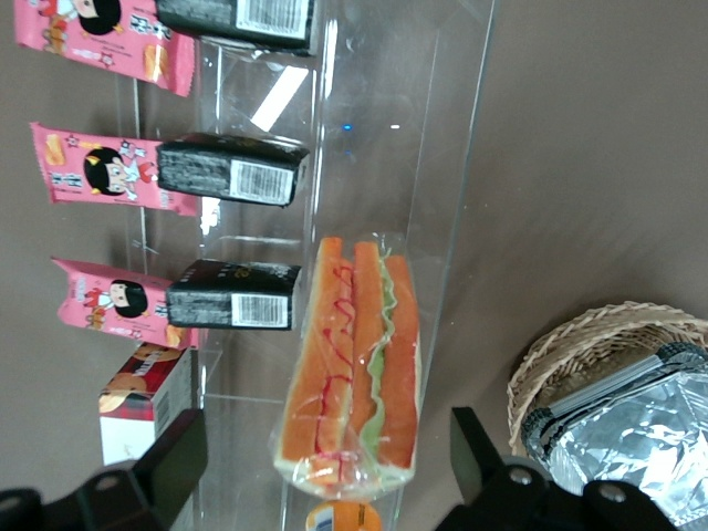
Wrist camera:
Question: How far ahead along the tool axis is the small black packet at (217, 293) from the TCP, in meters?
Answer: 0.092

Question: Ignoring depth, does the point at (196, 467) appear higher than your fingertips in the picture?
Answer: no

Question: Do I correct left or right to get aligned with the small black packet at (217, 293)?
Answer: left

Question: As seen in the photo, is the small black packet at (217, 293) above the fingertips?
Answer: yes

